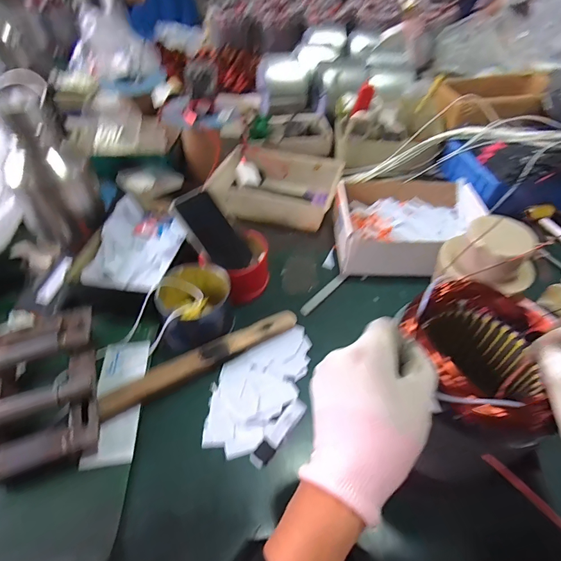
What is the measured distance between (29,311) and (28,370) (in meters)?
0.09

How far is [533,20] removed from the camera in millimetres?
1163

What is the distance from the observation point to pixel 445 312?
0.37 m

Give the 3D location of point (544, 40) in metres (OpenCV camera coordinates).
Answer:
(0.829, -0.755, 1.148)

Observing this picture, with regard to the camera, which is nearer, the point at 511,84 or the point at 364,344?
the point at 364,344

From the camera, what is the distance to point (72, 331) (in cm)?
48.2

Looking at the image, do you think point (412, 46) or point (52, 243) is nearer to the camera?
point (52, 243)

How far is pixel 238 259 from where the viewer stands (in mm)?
584

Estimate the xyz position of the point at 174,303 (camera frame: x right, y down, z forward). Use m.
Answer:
(-0.160, 0.035, 0.545)

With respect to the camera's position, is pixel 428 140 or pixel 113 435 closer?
pixel 113 435

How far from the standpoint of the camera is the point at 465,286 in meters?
0.36

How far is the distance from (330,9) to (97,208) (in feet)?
3.90

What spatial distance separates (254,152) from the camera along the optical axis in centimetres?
80.0

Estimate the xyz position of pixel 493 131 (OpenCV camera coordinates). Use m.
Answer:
(0.458, -0.320, 0.785)

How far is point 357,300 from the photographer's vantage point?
588 mm

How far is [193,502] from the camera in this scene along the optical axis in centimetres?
37.6

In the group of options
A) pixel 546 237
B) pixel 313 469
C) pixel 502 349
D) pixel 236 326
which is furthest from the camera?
pixel 546 237

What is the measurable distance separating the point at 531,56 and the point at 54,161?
4.689 feet

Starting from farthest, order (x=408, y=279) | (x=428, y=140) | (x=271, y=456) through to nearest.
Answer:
(x=428, y=140), (x=408, y=279), (x=271, y=456)

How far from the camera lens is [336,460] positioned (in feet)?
0.79

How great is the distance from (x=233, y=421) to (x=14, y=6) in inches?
77.73

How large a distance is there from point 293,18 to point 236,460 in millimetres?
1453

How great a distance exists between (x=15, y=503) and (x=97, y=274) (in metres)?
0.30
